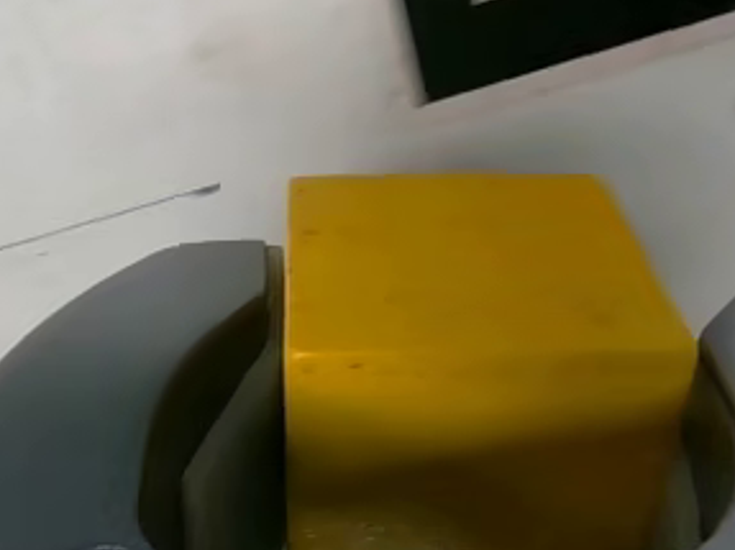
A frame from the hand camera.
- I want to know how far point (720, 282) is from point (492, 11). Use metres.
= 0.088
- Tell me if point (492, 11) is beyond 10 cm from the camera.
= Yes
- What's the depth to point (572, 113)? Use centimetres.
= 23.7
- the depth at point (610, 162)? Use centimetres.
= 24.2
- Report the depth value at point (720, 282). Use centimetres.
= 25.5
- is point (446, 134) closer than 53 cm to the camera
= Yes
